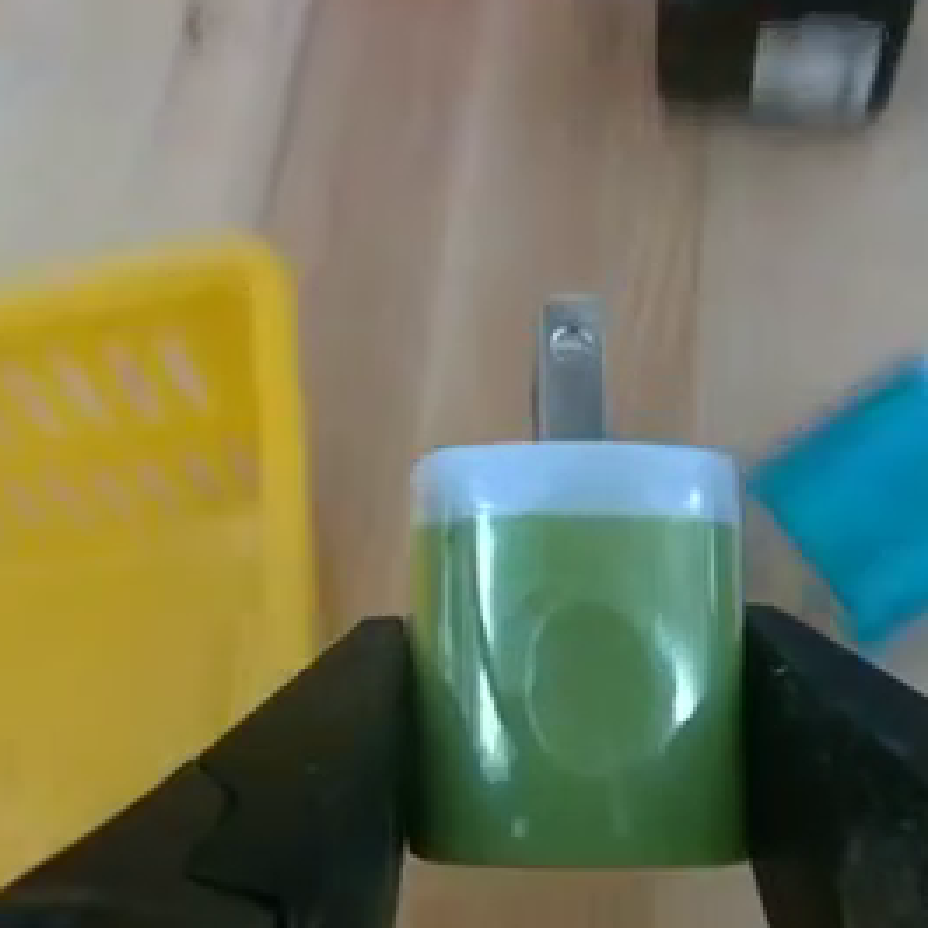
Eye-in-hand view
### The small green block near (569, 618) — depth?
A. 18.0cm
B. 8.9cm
B. 8.9cm

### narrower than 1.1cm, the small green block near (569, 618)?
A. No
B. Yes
A. No

